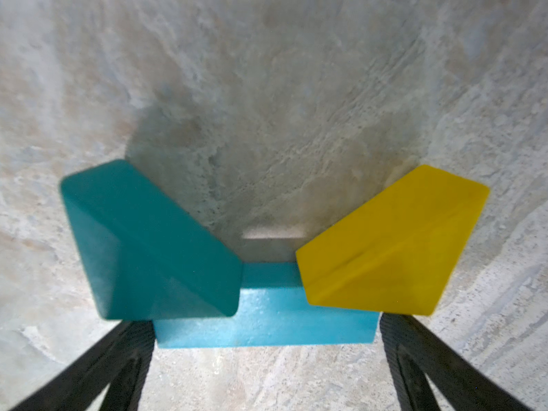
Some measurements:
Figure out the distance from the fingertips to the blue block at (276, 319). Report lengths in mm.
approx 13 mm
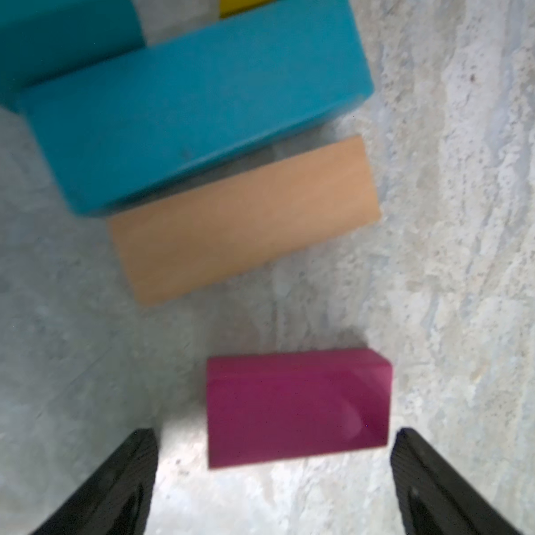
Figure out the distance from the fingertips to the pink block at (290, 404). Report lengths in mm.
approx 15 mm
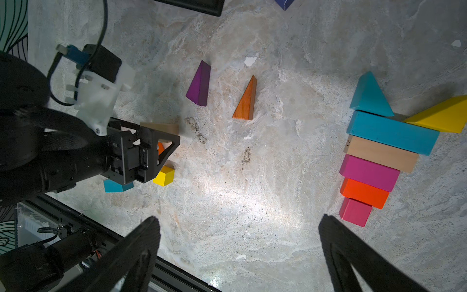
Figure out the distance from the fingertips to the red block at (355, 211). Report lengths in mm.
approx 210 mm
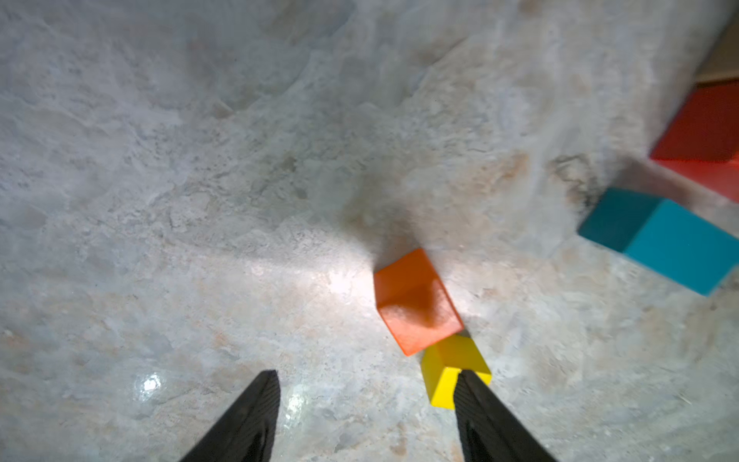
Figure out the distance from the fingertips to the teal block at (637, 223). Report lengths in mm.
approx 126 mm
